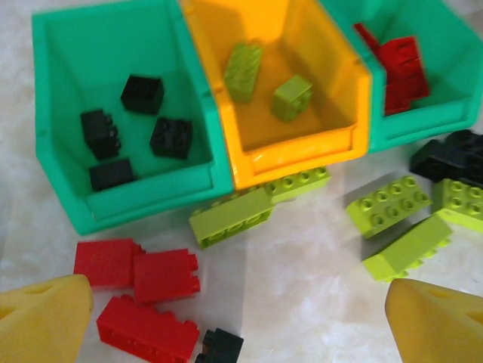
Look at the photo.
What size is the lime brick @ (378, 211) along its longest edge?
approximately 7 centimeters
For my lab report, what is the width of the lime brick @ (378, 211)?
approximately 3 centimeters
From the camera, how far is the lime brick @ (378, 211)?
approximately 25 centimeters
